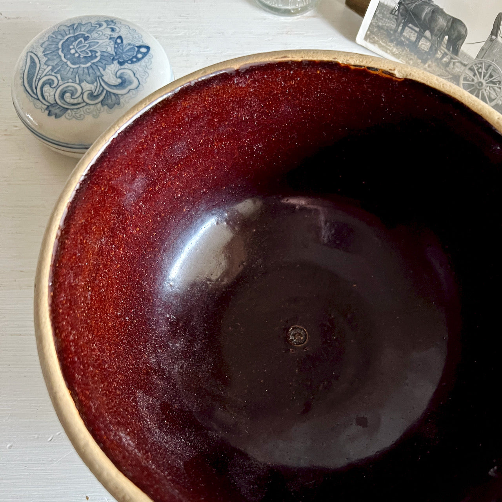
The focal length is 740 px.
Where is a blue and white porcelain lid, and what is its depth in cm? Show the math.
Pixel: (85, 79)
Endpoints: (19, 116), (154, 39)
Size in the image = sqrt((154 - 19)^2 + (116 - 39)^2) = 155 px
Actual size: about 8.2 cm
Depth = focal length * actual size / size in the image = 740 * 8.2 / 155 = 39.1 cm
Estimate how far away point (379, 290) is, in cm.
40.4
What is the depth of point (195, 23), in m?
0.446
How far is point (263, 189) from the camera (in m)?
0.408
